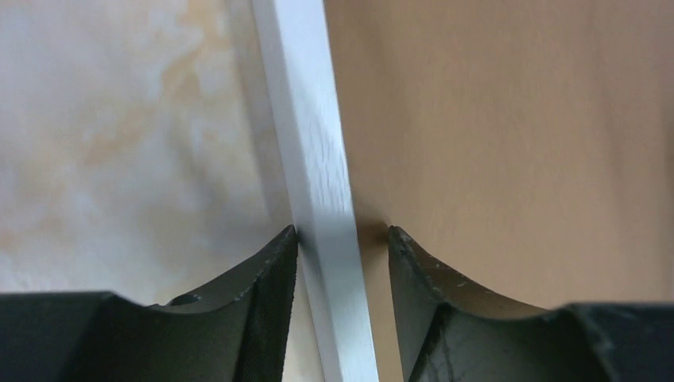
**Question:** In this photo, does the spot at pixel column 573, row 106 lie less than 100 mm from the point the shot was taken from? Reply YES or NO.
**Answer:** NO.

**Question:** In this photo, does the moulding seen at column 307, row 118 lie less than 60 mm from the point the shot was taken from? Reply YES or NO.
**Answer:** NO.

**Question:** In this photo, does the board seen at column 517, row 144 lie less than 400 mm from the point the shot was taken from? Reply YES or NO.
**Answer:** YES.

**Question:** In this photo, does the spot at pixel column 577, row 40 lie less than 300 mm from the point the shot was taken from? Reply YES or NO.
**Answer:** YES.

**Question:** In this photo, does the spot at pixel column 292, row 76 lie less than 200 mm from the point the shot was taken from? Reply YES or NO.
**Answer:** YES.

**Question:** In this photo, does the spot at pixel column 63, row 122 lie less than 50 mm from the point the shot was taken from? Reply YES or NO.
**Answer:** NO.

